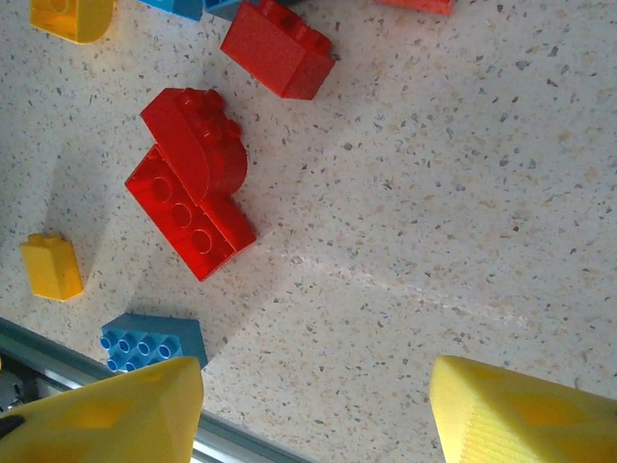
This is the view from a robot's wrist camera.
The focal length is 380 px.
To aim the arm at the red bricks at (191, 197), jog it 54 millimetres left and 14 millimetres up.
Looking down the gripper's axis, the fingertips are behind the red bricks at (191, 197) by 88 millimetres.
